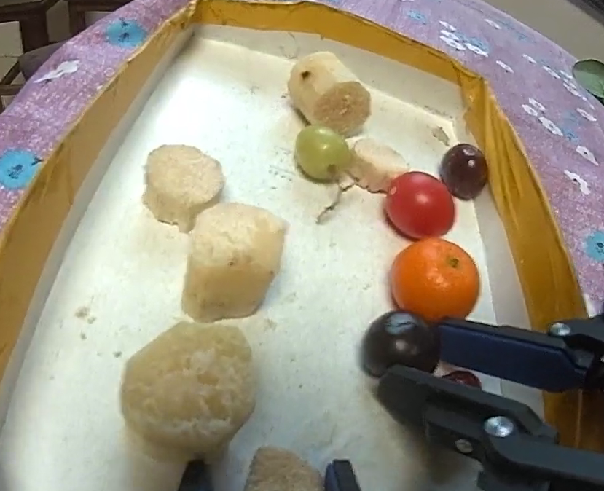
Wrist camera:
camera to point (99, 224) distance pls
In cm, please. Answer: Roughly 15.7 centimeters
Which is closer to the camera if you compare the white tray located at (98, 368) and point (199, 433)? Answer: Point (199, 433)
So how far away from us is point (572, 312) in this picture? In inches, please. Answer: Roughly 6.0 inches
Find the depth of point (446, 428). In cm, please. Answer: Roughly 11.2 centimeters
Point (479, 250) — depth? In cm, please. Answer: Roughly 21.5 centimeters
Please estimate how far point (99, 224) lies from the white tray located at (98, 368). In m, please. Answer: Roughly 0.058 meters
